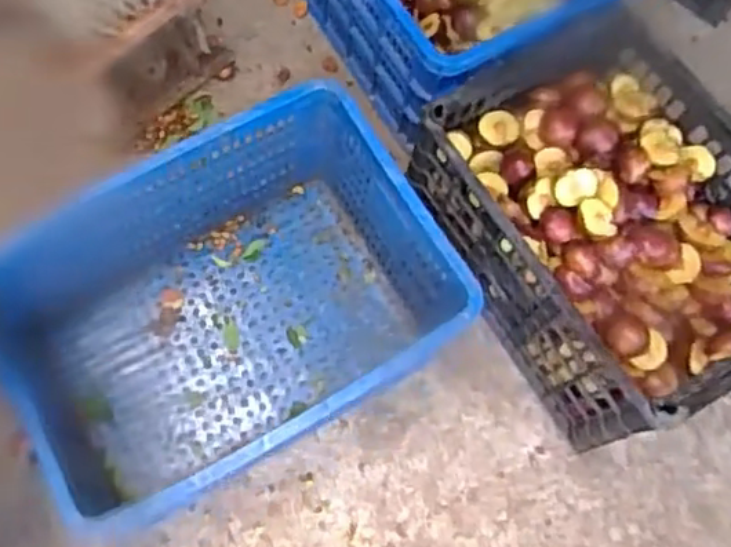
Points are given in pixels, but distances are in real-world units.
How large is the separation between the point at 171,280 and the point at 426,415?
0.438 metres

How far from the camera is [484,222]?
1.221 meters

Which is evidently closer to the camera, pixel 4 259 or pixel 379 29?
pixel 4 259

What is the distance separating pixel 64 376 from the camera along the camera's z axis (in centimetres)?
122.0

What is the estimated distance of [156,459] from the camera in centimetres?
125.8

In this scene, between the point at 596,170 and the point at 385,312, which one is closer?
the point at 596,170

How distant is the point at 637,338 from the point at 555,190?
0.724 ft

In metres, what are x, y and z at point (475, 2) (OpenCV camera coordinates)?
(0.178, -0.448, 1.378)

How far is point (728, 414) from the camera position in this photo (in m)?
1.400

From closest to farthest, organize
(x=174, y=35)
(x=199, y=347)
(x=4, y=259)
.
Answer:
(x=4, y=259)
(x=199, y=347)
(x=174, y=35)

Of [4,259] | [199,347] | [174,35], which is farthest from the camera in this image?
[174,35]

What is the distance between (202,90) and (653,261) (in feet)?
2.606

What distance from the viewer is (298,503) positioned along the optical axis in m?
1.273

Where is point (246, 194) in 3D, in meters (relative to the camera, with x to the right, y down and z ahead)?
(-0.192, -0.126, 1.325)

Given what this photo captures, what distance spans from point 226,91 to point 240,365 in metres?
0.511

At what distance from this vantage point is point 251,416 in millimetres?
1289

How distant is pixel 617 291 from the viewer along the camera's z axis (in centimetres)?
124.9

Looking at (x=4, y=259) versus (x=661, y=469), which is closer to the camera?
(x=4, y=259)

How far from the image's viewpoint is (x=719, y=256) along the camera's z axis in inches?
50.26

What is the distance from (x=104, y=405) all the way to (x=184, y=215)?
1.018 feet

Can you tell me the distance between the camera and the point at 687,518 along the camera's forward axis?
1.323 m

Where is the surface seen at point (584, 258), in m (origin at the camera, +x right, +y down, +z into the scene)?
(0.294, -0.025, 1.209)

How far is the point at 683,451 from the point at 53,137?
1080mm
